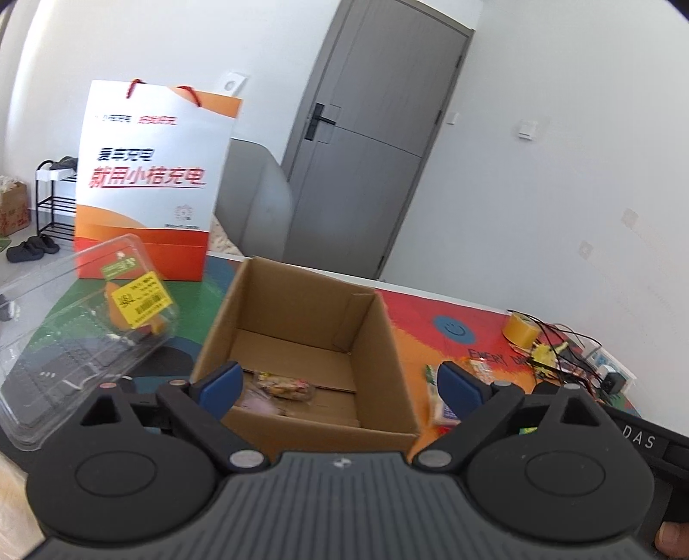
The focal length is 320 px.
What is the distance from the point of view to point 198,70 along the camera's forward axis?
1363 mm

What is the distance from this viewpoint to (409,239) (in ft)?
6.52

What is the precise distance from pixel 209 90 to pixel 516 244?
5.701ft

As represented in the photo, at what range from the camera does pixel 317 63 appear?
1505 millimetres

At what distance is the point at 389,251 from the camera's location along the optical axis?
2.23m

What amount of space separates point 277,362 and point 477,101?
178.6 centimetres

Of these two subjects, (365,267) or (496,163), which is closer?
(496,163)

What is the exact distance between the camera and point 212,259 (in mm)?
513

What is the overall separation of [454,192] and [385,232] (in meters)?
0.65

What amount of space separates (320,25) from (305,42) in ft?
0.48

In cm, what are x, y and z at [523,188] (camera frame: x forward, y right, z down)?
(111.8, 75.1, -41.3)

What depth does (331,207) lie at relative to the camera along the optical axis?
1.99 m

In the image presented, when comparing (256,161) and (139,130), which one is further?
(256,161)

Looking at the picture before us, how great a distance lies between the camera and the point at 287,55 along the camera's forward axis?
4.732 ft

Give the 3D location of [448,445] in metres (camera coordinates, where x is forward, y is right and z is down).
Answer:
(0.064, 0.025, 0.036)

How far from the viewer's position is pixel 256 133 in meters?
1.65

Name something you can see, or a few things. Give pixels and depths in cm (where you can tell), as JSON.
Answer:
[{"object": "open cardboard box", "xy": [302, 328], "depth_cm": 37.6}, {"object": "clear-wrapped snack", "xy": [282, 386]}, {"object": "clear plastic clamshell", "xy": [73, 345]}, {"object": "orange-white paper bag", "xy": [151, 181], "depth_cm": 33.1}]

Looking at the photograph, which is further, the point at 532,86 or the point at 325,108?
the point at 325,108
